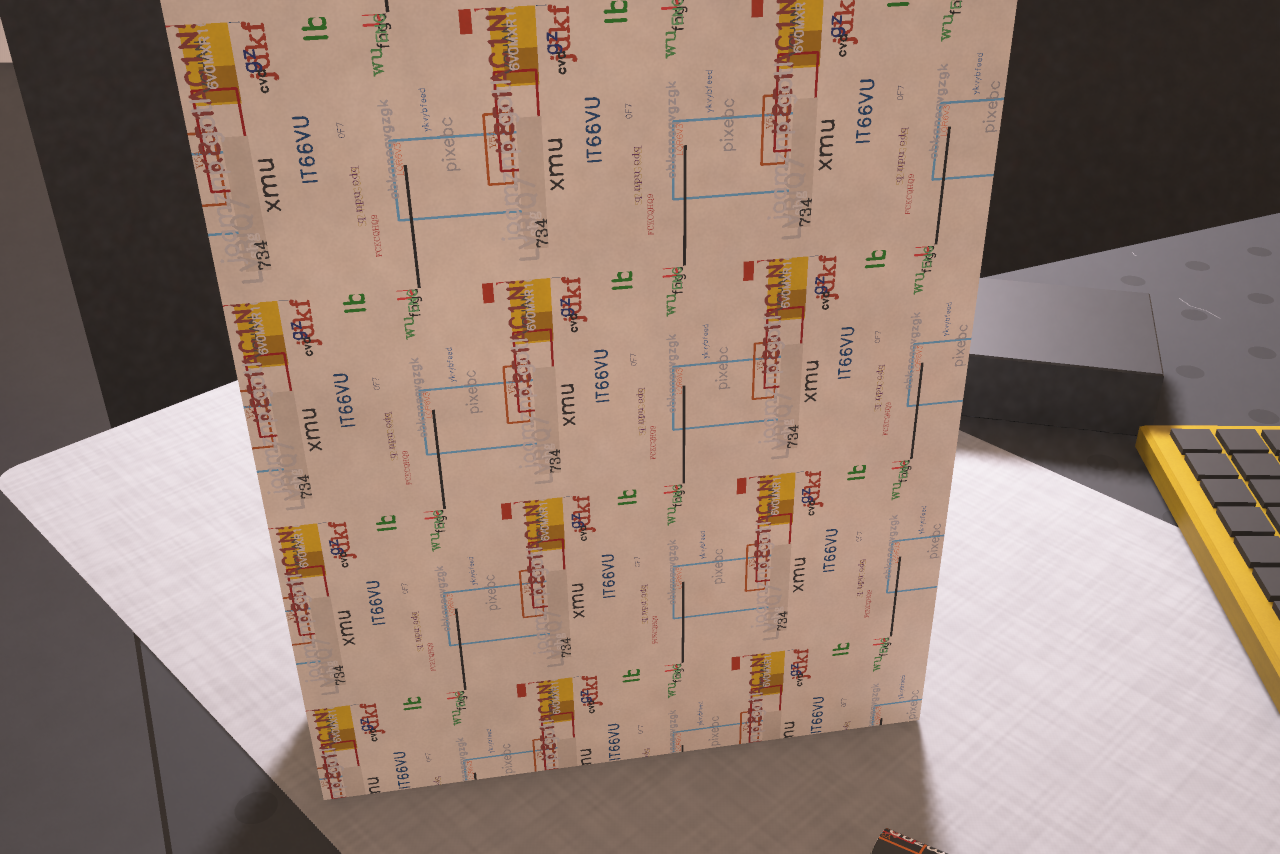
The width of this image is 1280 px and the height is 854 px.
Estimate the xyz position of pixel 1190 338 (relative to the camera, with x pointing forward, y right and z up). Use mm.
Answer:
(651, 278, 45)

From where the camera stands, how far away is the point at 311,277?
31.0 cm

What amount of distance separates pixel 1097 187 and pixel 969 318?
0.886 m

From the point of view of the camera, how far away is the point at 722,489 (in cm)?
36.3

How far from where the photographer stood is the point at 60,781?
1.243 metres

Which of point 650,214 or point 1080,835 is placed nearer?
point 650,214

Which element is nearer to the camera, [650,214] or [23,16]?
[650,214]

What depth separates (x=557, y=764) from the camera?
40.8cm

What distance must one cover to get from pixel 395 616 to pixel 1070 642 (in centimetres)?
24.1

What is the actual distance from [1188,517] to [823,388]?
0.228 meters

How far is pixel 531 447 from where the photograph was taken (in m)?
0.345

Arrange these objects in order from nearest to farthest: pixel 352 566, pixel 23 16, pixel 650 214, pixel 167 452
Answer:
pixel 650 214, pixel 352 566, pixel 167 452, pixel 23 16

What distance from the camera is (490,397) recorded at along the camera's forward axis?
33.5cm

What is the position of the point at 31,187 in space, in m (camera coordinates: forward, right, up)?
(2.593, -1.223, 0.481)

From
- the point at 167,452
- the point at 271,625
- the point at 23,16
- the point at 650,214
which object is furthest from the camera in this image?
the point at 23,16

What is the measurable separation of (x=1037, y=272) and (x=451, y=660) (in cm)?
46.6

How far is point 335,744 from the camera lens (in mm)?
388

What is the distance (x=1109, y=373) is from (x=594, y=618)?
0.293 m

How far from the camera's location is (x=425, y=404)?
1.094 feet

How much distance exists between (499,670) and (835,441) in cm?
12.1

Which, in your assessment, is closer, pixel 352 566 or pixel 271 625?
pixel 352 566

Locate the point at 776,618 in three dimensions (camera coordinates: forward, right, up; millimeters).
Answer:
(392, 41, -58)

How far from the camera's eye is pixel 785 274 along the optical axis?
13.04 inches
